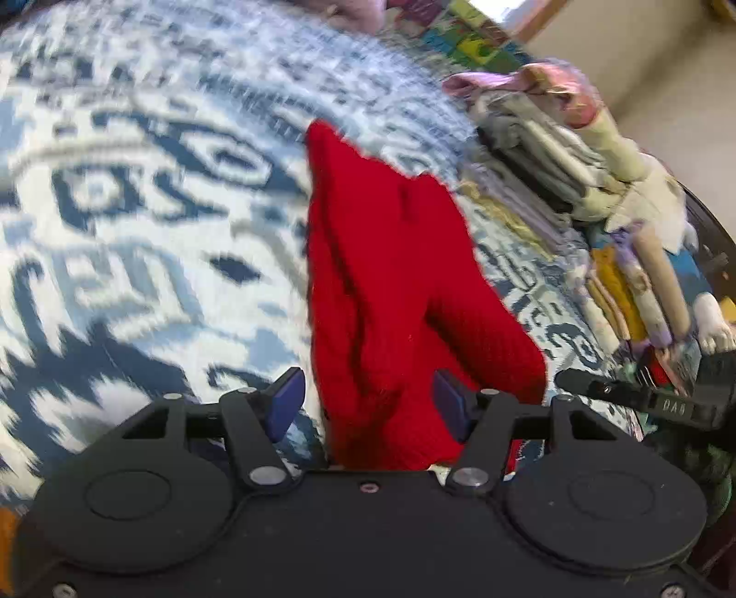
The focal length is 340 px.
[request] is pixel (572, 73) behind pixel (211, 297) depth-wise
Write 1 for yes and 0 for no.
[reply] 1
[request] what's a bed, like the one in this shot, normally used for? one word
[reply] Sleeping
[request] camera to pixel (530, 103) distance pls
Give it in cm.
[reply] 46.6 centimetres
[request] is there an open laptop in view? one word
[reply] No
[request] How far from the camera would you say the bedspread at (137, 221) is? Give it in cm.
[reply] 19.0 centimetres
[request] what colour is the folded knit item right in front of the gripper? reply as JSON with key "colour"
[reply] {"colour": "red"}
